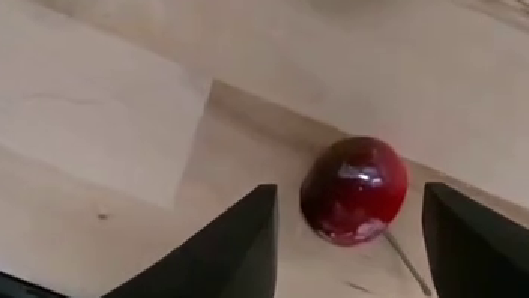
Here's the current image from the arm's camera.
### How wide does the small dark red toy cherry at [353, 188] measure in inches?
Around 0.9 inches across.

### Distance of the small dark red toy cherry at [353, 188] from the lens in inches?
Maybe 3.9 inches.

